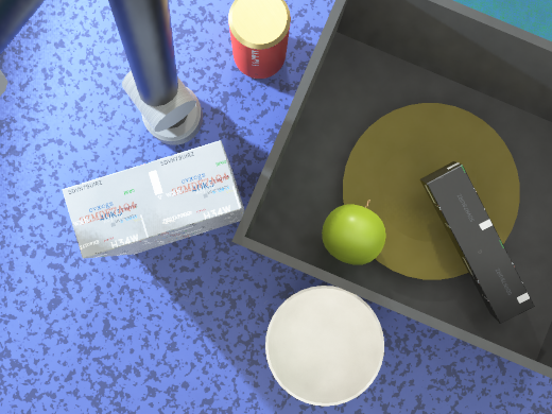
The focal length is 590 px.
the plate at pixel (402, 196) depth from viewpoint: 73.5 cm
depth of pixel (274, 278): 73.2 cm
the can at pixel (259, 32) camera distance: 62.6 cm
